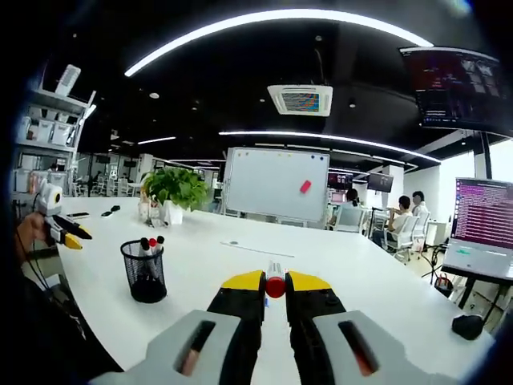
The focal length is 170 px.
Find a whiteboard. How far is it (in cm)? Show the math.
Location: (266, 180)
Opposite edges: (227, 179), (326, 187)
Size in pixels = sqrt((326 - 227)^2 + (187 - 179)^2) = 99 px
Real size: about 90.8 cm
Depth = focal length * real size / size in pixels = 170 * 90.8 / 99 = 155.9 cm
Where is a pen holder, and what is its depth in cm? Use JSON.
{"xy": [145, 272], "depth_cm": 20.5}
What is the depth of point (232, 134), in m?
4.50
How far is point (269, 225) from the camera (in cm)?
110.7
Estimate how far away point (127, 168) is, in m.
4.54
